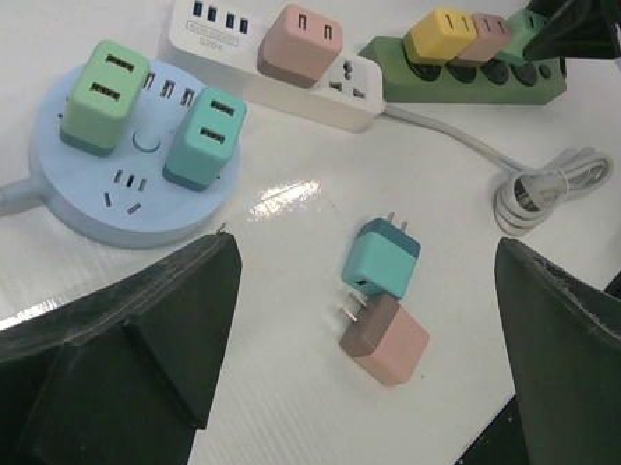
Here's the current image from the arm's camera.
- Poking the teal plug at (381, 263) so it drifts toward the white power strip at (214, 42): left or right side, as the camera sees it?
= right
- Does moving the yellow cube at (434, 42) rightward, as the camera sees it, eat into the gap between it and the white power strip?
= no
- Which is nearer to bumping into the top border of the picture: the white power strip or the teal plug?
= the white power strip
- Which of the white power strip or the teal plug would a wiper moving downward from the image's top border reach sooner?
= the white power strip
